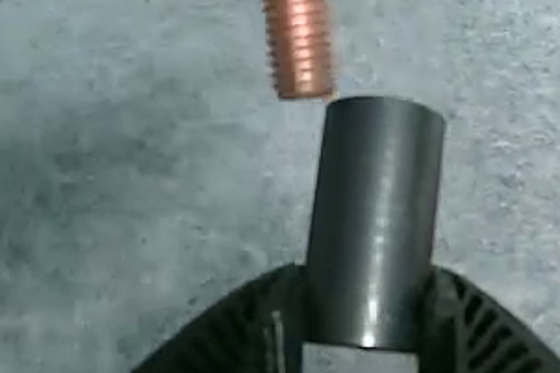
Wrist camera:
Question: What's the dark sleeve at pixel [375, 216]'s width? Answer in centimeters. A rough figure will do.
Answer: Roughly 2 centimeters

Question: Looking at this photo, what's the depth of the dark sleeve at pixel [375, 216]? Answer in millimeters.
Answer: Roughly 129 millimeters

